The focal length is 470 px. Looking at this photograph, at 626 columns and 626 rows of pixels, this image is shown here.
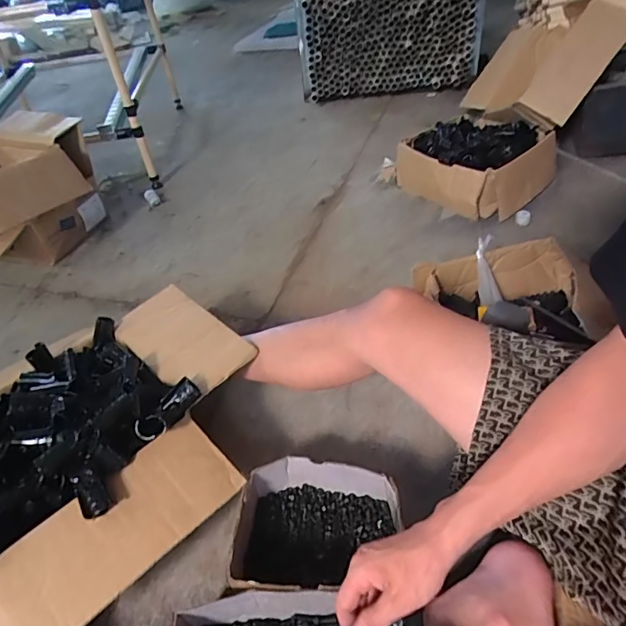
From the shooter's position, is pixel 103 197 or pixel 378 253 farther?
pixel 103 197

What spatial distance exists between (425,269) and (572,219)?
0.54 metres

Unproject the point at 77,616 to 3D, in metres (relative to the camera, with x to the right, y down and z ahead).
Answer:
(-0.252, 0.325, 0.503)

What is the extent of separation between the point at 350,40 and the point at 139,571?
6.489ft

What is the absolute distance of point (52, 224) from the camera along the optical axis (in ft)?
3.93

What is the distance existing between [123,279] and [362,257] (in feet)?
1.94

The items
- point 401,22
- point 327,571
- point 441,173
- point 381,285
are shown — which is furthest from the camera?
point 401,22

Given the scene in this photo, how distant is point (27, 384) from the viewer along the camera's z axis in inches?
28.83

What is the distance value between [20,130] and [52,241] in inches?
12.82

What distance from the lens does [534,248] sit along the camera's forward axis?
36.27 inches

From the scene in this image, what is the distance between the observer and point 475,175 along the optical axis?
115.3 centimetres

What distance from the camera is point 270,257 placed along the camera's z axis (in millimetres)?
1195

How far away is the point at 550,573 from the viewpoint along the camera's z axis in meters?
0.46

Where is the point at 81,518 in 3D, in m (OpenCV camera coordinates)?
(-0.281, 0.249, 0.571)

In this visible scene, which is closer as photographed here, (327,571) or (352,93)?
(327,571)

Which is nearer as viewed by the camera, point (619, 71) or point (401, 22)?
point (619, 71)

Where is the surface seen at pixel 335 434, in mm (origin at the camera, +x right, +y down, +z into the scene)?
(37, 201, 779)

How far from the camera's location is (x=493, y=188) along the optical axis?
3.840 ft

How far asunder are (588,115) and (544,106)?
23.1cm

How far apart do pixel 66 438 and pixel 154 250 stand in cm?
75.4

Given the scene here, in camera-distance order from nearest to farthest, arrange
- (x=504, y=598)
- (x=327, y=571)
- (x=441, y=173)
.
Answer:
(x=504, y=598), (x=327, y=571), (x=441, y=173)

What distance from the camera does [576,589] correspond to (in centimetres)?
43.4

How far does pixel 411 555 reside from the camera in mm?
426
